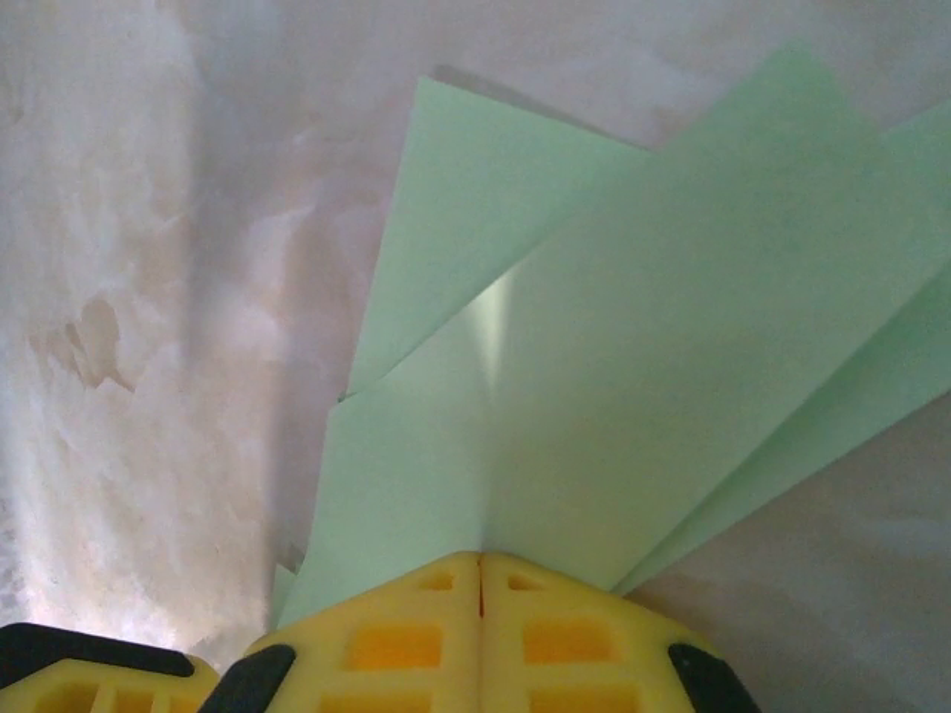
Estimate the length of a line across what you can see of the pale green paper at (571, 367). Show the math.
Physical size ≈ 3.9 cm
Opposite edges: (497, 282), (692, 506)
Apparent size = sqrt((692 - 497)^2 + (506 - 282)^2) = 297 px
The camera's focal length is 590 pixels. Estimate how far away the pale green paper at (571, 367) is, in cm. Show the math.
Distance = focal length * physical size / apparent size = 590 * 3.9 / 297 = 7.7 cm
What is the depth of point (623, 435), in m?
0.075
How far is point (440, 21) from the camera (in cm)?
8.2
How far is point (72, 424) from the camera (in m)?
0.195
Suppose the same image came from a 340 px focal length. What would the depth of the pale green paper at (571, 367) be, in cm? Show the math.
Distance = focal length * physical size / apparent size = 340 * 3.9 / 297 = 4.5 cm
